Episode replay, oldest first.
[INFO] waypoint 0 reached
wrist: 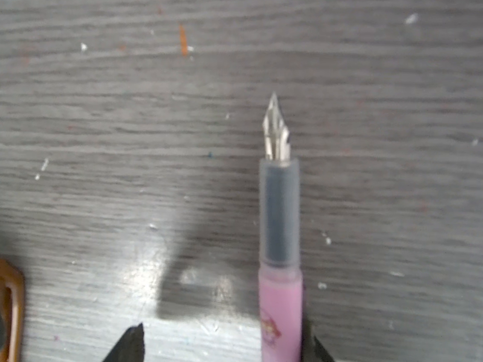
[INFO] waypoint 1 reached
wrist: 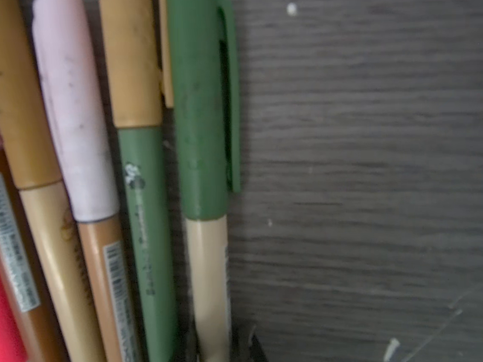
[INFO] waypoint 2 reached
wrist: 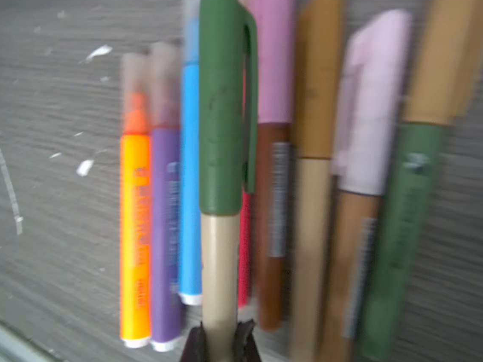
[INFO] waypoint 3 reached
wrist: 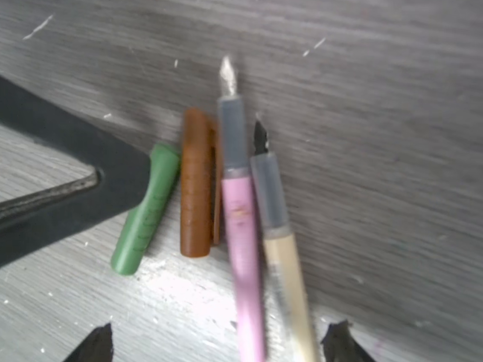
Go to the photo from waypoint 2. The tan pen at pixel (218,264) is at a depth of 8 cm.
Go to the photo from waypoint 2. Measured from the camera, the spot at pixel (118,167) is 15 cm away.
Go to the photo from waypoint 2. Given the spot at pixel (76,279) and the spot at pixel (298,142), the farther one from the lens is the spot at pixel (76,279).
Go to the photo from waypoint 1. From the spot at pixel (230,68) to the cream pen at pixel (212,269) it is 5 cm.
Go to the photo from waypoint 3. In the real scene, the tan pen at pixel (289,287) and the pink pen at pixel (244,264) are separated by 2 cm, point to point.
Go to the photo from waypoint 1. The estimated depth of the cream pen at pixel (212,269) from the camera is 8 cm.
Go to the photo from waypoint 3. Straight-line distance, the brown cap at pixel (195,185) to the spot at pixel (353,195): 6 cm.
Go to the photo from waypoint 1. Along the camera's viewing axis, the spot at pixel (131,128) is 8 cm out.
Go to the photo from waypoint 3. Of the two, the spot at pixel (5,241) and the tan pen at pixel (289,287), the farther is the tan pen at pixel (289,287).
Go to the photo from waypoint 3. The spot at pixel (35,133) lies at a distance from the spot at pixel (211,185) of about 7 cm.
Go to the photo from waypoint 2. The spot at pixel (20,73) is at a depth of 17 cm.
